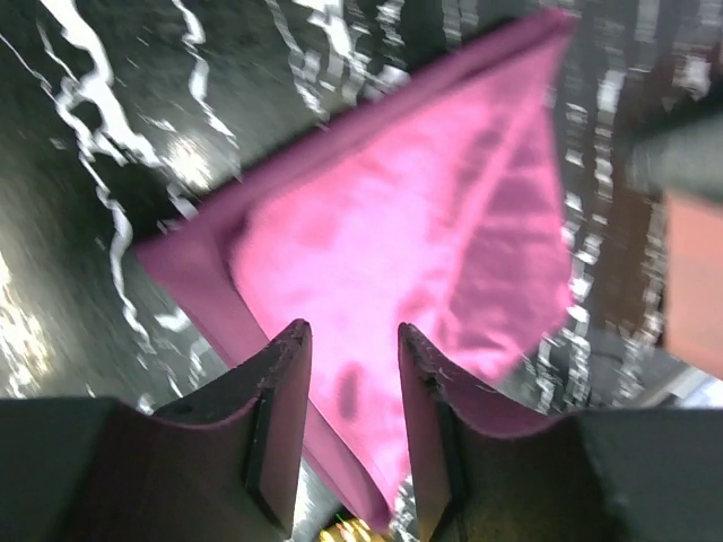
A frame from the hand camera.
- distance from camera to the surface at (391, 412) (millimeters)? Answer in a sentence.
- Relative to the camera, the surface at (391, 412) sits at a depth of 277 millimeters.
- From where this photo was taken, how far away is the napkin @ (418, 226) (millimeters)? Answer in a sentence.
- In camera coordinates, the napkin @ (418, 226) has a depth of 251 millimeters.
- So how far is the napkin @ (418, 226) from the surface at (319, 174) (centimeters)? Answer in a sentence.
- The direct distance between the napkin @ (418, 226) and the surface at (319, 174) works out to 7.0 centimeters.
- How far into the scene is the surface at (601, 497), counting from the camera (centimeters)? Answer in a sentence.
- The estimated depth of the surface at (601, 497) from the camera is 3.3 centimeters.
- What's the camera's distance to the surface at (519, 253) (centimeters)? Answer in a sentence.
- From the lens, the surface at (519, 253) is about 31.7 centimeters away.
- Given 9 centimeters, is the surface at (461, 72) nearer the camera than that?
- No.
